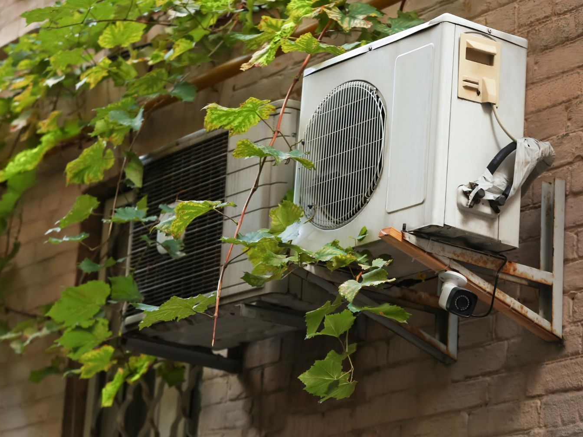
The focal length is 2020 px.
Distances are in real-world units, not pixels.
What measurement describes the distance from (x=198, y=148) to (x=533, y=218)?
4.83 feet

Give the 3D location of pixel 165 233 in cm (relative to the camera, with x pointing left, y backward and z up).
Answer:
(32, -523, -4)

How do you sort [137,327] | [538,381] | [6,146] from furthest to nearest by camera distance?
[6,146] → [137,327] → [538,381]

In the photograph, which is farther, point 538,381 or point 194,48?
point 194,48

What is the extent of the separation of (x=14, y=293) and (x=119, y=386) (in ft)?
6.59

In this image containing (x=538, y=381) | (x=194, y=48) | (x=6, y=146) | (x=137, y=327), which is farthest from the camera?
(x=6, y=146)

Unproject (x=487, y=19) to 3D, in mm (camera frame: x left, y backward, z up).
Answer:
(-573, -5920, 582)

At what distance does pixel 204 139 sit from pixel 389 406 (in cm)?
114

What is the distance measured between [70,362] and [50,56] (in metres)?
1.36

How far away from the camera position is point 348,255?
482cm

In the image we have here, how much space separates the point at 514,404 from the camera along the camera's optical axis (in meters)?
5.10

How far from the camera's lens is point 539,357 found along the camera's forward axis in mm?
5068

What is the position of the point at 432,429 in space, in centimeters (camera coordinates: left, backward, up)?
(-38, -546, -57)

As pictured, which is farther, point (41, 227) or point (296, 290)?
point (41, 227)

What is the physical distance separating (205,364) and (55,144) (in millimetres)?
1938

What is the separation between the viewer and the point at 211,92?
24.9 ft

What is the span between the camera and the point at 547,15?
5611 millimetres

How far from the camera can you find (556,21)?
5.55 m

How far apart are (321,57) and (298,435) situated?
4.40ft

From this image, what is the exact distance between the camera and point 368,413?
231 inches

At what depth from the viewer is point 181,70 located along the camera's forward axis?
7.30 meters

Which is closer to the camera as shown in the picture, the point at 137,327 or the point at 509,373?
the point at 509,373

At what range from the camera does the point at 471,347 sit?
541cm
